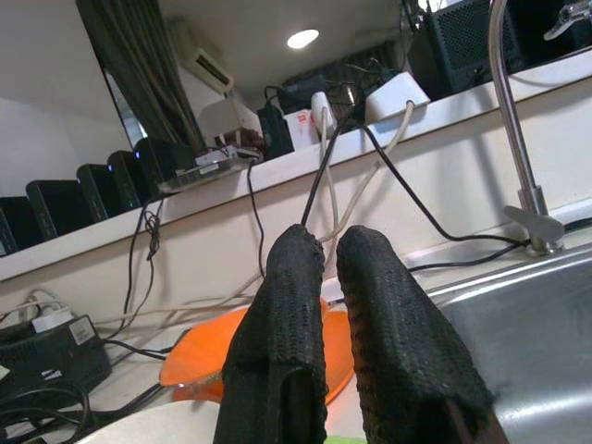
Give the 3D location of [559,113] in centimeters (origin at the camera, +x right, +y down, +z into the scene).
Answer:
(37.3, -15.7, 52.4)

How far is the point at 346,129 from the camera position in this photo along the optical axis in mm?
550

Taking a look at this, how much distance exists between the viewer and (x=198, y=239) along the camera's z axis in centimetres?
61.1

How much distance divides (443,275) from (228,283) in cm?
33.4

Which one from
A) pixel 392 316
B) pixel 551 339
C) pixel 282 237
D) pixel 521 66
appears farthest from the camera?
pixel 521 66

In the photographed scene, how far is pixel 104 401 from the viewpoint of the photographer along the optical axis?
1.657 ft

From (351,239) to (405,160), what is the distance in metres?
0.50

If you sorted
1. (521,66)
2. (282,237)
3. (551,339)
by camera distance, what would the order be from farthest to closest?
(521,66) → (551,339) → (282,237)

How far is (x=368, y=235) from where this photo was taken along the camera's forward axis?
0.09 meters

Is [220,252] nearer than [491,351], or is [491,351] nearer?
[491,351]

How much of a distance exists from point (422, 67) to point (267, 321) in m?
0.73

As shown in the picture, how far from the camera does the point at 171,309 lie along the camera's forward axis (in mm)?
606

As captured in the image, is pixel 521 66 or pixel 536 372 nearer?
pixel 536 372

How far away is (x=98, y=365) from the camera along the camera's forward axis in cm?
59.1

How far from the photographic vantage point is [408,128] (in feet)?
1.70

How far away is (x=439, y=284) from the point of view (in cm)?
51.2

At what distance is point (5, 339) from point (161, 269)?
0.796 feet

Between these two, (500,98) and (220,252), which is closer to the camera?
(500,98)

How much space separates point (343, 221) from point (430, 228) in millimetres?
134

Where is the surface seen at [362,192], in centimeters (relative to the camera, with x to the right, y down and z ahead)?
(9.6, -4.5, 55.4)

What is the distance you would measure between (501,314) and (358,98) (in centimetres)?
35.0

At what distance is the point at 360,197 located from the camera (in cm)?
56.8

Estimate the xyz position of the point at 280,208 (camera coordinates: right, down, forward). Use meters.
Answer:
(-0.027, -0.023, 0.586)
